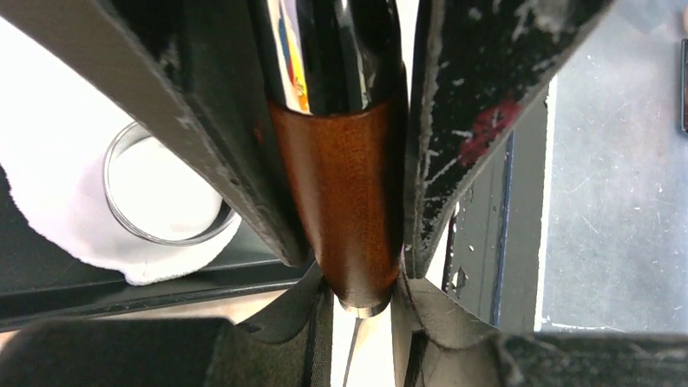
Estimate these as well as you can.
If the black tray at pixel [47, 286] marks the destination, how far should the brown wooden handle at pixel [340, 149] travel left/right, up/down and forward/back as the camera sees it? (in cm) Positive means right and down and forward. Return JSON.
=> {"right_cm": -16.3, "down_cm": 5.0, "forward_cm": 13.6}
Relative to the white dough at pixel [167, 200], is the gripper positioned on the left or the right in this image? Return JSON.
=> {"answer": "right"}
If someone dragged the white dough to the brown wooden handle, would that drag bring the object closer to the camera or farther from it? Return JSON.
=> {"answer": "closer"}
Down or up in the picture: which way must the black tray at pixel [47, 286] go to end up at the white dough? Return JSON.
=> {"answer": "up"}
